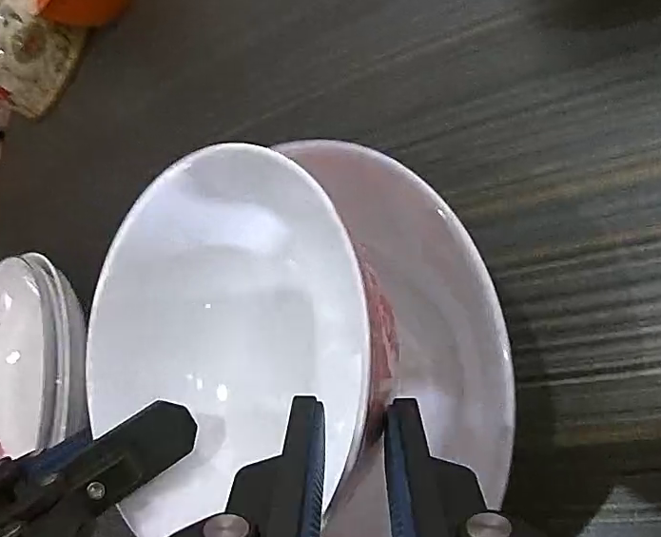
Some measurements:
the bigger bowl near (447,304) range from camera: 12.4 centimeters
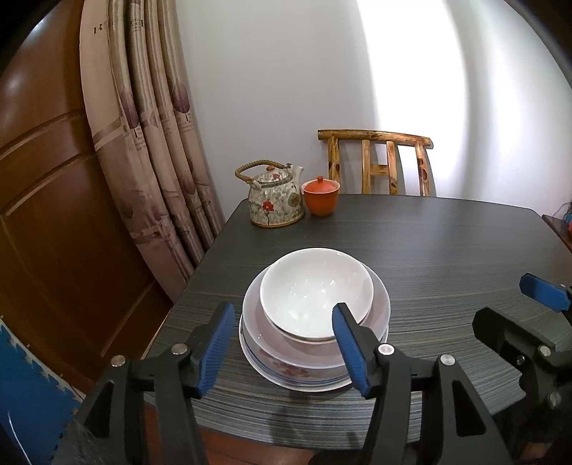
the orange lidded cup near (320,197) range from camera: 46.2 centimeters
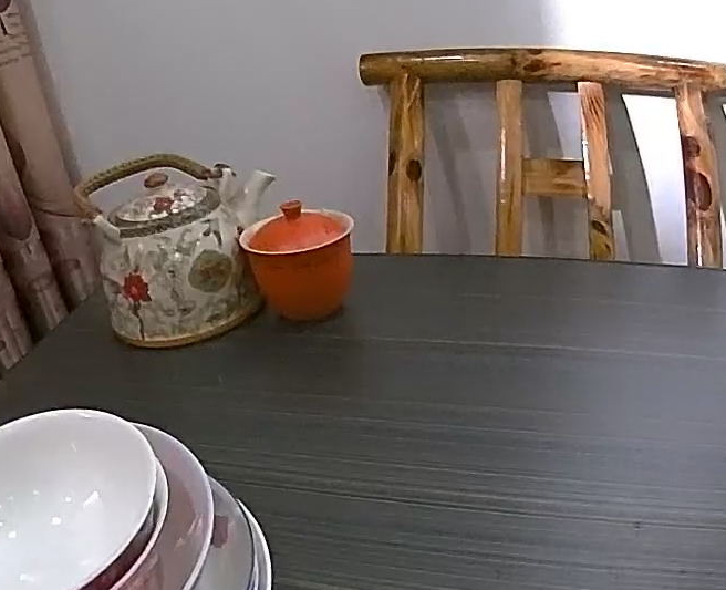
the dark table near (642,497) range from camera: 33.3 centimeters
